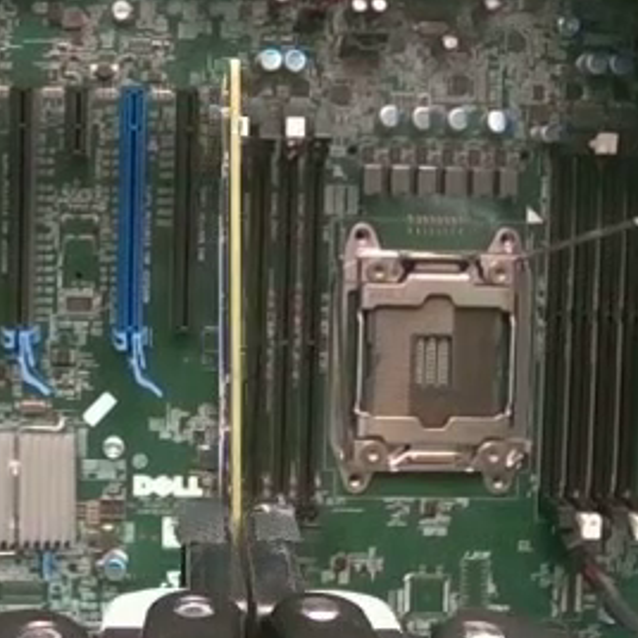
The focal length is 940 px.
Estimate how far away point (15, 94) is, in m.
0.34
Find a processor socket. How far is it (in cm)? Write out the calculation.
Location: (432, 324)
Endpoints: (430, 471), (434, 252)
Apparent span = √((434 − 430)² + (471 − 252)²) = 219 px
Physical span ≈ 8.3 cm
Depth = focal length × physical span ÷ apparent span = 940 × 8.3 ÷ 219 = 35.6 cm
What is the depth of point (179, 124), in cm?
34.6
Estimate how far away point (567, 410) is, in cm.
36.1
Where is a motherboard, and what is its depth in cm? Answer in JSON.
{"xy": [441, 210], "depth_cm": 35.9}
